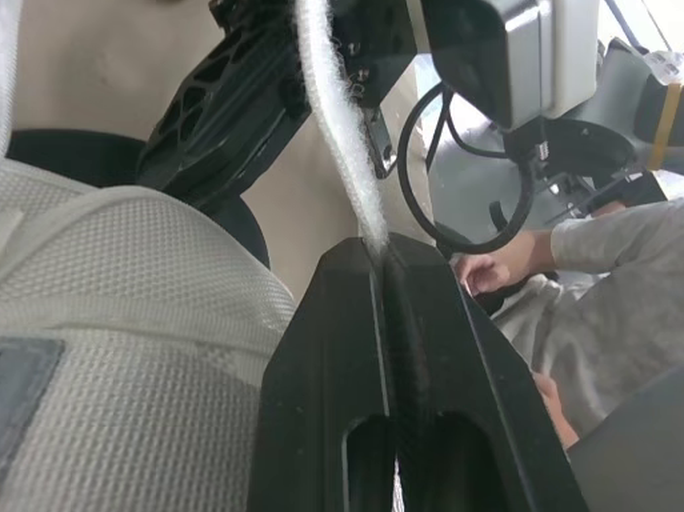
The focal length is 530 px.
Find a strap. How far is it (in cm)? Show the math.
Position in the image: (675, 91)
Opposite edges: (654, 169), (676, 83)
Apparent size = √((676 - 654)² + (169 - 83)²) = 89 px
Actual size ≈ 4.7 cm
Depth = focal length × actual size / apparent size = 530 × 4.7 / 89 = 28.0 cm
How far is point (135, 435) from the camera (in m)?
0.07
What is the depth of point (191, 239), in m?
0.11
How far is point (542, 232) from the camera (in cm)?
93.9
